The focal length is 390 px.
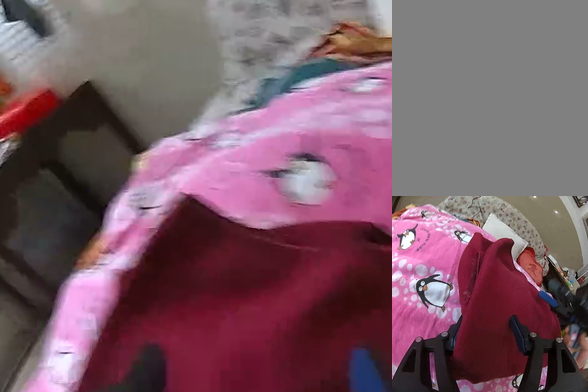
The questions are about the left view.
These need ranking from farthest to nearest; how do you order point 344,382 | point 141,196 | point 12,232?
point 12,232 → point 141,196 → point 344,382

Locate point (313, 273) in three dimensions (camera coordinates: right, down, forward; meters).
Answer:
(0.057, 0.038, 0.181)

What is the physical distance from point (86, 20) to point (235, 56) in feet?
3.009

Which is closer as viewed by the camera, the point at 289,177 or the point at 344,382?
the point at 344,382

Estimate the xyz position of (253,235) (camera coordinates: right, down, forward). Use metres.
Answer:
(0.032, 0.022, 0.218)

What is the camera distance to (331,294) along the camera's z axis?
16.7 cm

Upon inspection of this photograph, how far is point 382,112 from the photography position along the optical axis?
0.266 m

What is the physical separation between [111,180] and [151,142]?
50.2 cm

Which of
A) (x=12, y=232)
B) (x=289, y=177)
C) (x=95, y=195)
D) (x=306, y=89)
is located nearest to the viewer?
(x=289, y=177)

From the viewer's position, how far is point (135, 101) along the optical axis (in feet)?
5.534

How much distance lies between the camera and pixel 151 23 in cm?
132.4

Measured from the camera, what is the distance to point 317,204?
0.779ft

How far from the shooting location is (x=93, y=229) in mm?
2600

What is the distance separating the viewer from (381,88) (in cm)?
29.9

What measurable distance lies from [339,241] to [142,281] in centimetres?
11.7

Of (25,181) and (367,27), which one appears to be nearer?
(367,27)

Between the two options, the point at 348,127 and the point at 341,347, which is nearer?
the point at 341,347

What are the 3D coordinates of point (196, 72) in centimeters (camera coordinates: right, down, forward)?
(-1.0, -45.8, 139.4)

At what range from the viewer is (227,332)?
19.0 cm

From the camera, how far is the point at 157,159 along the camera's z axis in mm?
590

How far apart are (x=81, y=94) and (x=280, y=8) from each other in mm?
1219

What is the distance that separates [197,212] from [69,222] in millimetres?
2423

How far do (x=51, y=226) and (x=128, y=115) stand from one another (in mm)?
1051
